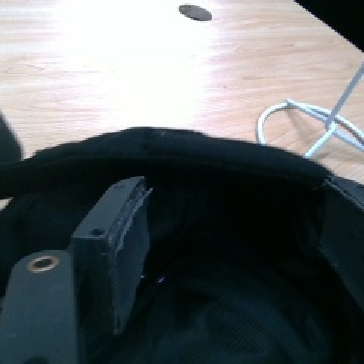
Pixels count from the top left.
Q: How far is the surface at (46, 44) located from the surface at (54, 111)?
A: It's about 0.103 m.
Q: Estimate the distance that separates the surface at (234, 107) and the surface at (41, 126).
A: roughly 0.183 m
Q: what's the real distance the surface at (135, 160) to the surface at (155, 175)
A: Around 0.014 m, point to point.
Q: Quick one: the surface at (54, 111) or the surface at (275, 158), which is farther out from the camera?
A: The farther one is the surface at (54, 111).
